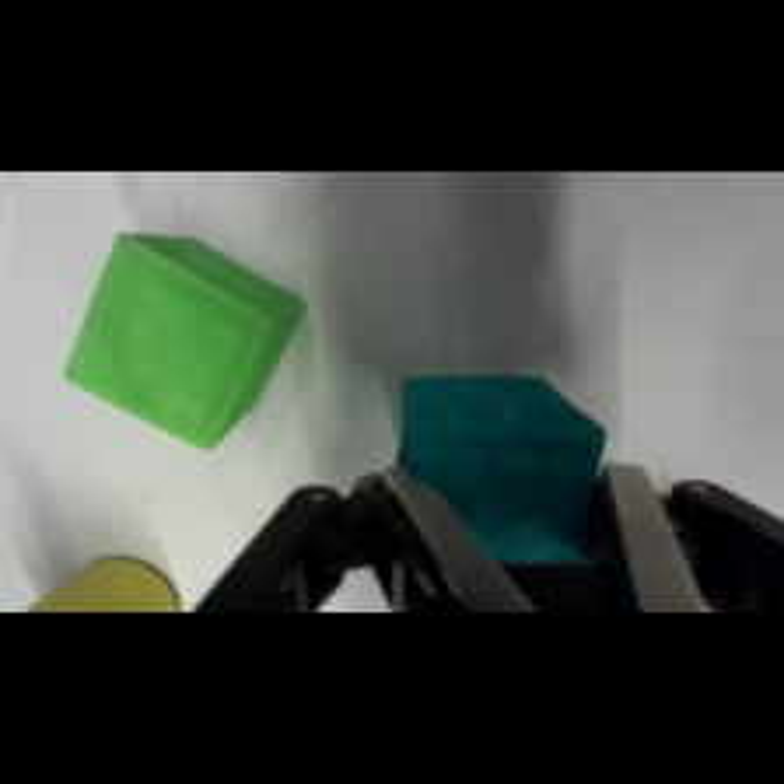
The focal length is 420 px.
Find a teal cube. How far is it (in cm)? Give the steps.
Position in the image: (512, 460)
Edge pixels: (414, 470), (596, 470)
Apparent size = 596 - 414 = 182 px
Actual size ≈ 4.8 cm
Depth = focal length * actual size / apparent size = 420 * 4.8 / 182 = 11.1 cm
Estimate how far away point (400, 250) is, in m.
0.180
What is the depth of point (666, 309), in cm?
18.4
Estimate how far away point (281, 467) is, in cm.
21.0
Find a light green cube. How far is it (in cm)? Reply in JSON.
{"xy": [176, 337], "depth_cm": 14.0}
